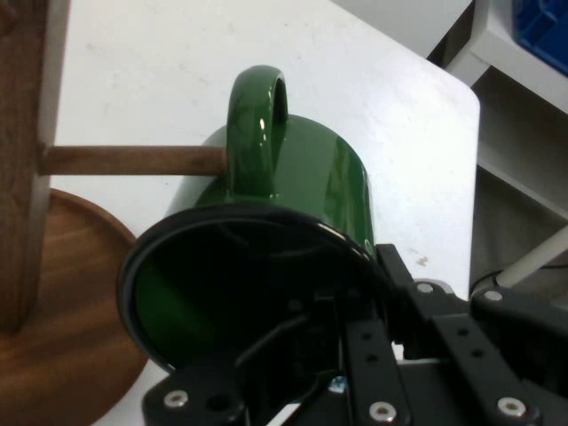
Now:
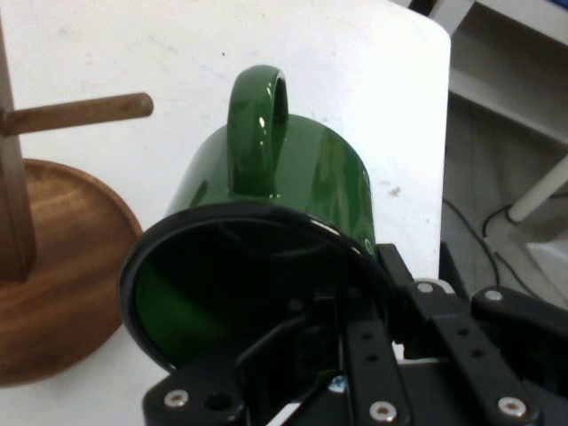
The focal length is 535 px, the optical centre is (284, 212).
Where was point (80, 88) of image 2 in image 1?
[102, 111]
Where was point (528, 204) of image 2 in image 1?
[519, 273]
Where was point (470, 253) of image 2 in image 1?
hidden
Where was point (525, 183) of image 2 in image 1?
[516, 250]
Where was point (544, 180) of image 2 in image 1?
[538, 251]
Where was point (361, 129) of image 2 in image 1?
[390, 188]
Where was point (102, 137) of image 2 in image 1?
hidden
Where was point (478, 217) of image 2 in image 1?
hidden
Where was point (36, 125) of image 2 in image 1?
[81, 168]
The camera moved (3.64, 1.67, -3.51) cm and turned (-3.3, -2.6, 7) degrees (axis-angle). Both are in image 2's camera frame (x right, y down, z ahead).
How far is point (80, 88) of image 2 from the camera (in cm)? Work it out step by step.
Same point in image 1: (102, 111)
Lens distortion: small
With the camera's turn undone = (102, 111) rotated by (3.3, 2.6, -7) degrees = (114, 102)
Parallax in x = 114 - 80 = 34 px
Pixels from centre = 114 - 284 = -170 px
Depth = (focal length * move right - pixels from centre * move ahead) / parallax = (535 * 3.64 - (-170) * (-3.51)) / 34 = (1947.4 - 596.7) / 34 = 1350.7 / 34 = 39.7 cm
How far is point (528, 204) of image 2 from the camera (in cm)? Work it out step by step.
Same point in image 1: (519, 273)
Lens distortion: small
With the camera's turn undone = (519, 273) rotated by (3.3, 2.6, -7) degrees = (552, 212)
Parallax in x = 552 - 528 = 24 px
Pixels from centre = 552 - 284 = 268 px
Depth = (focal length * move right - pixels from centre * move ahead) / parallax = (535 * 3.64 - 268 * (-3.51)) / 24 = (1947.4 - (-940.68)) / 24 = 2888.08 / 24 = 120.3 cm
